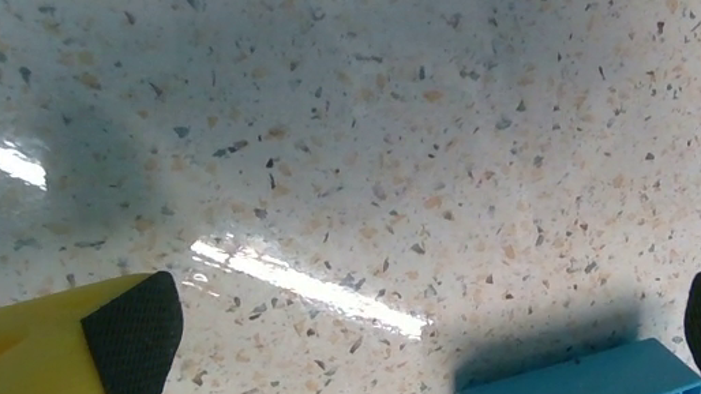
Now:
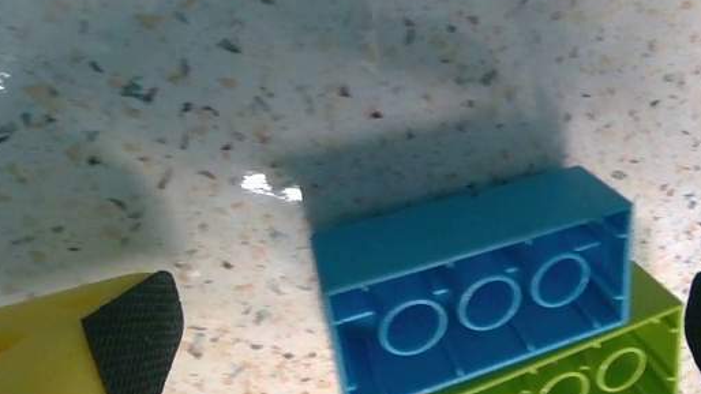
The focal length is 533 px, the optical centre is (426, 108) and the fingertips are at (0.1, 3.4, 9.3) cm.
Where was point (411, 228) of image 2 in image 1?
[537, 392]
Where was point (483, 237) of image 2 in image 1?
out of view
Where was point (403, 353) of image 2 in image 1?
out of view
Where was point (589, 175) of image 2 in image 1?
[662, 346]
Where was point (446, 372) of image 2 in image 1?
out of view
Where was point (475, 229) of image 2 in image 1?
out of view
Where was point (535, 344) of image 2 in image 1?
out of view
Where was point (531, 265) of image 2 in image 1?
out of view
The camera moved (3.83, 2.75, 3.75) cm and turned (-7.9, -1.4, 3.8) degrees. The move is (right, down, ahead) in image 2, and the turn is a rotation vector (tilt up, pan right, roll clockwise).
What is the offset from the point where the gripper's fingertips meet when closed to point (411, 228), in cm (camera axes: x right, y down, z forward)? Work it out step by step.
Match in image 1: (537, 392)
Lens distortion: small
Without the rotation = (537, 392) rotated by (7.9, 1.4, -3.8) degrees = (559, 297)
Disparity in x = 559 − 411 = 148 px
Pixels from centre = 559 − 426 = 133 px
Depth = (focal length × move right − pixels from centre × move ahead) ÷ disparity = (533 × 3.83 − 133 × 3.75) ÷ 148 = (2041.39 − 498.75) ÷ 148 = 1542.64 ÷ 148 = 10.4 cm
Right of the camera = (x − centre x) × depth ÷ focal length = (411 − 426) × 10.4 ÷ 533 = -0.3 cm
Down from the camera = (y − centre y) × depth ÷ focal length = (228 − 108) × 10.4 ÷ 533 = 2.3 cm
From the fingertips = (right, down, depth) − fingertips = (-0.3, 2.3, 10.4) − (0.1, 3.4, 9.3) = (-0.4, -1.1, 1.1) cm
Would closing now pinch that exact spot? maybe
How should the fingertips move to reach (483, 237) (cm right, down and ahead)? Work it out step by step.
Match in image 1: out of view, so can't triangulate
Estimated depth ≈ 10.0 cm
Right of the camera = (x − centre x) × depth ÷ focal length = (483 − 426) × 10.0 ÷ 533 = 1.1 cm
Down from the camera = (y − centre y) × depth ÷ focal length = (237 − 108) × 10.0 ÷ 533 = 2.4 cm
From the fingertips = (right, down, depth) − fingertips = (1.1, 2.4, 10.0) − (0.1, 3.4, 9.3) = (1.0, -1.0, 0.7) cm
Would closing now pinch that exact spot? maybe
